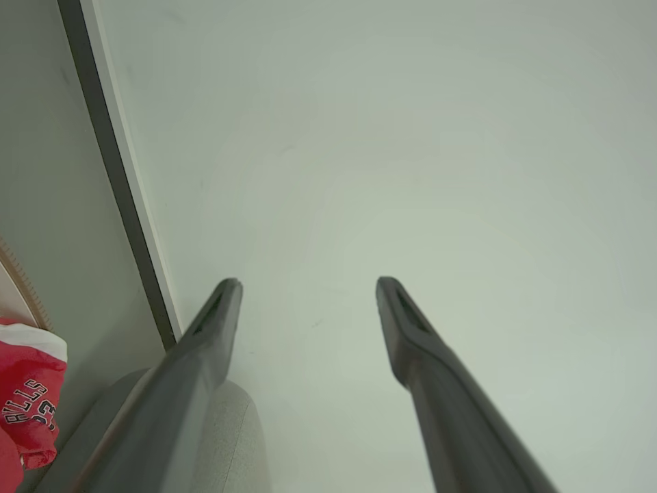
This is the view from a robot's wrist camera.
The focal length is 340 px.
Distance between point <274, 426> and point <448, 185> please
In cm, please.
About 92.0 cm apart.
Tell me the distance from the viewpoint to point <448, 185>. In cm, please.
Roughly 63.5 cm from the viewpoint.
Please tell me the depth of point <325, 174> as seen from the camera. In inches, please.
Approximately 25.0 in.
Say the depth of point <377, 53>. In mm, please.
Its depth is about 534 mm.
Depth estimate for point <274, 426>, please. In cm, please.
Point <274, 426> sits about 106.8 cm away.
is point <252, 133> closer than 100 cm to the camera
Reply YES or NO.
YES
